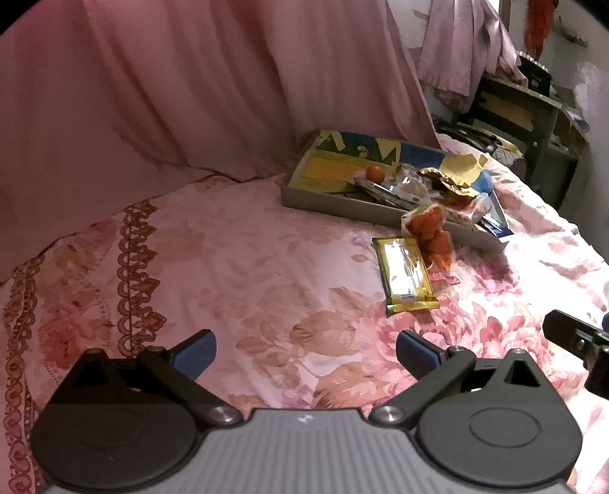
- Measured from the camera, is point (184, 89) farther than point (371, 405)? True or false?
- true
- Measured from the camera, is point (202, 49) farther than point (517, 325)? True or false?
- true
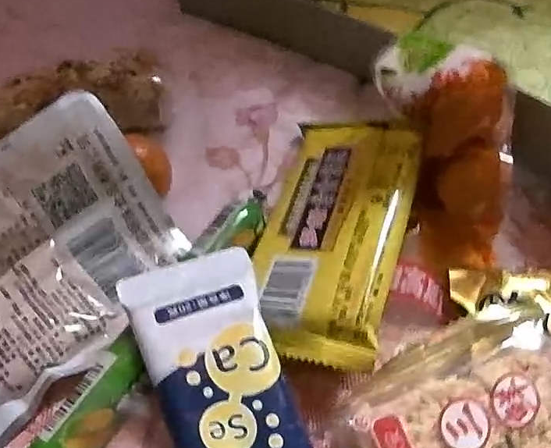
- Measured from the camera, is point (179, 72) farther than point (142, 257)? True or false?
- true
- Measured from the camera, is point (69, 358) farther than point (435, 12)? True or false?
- false
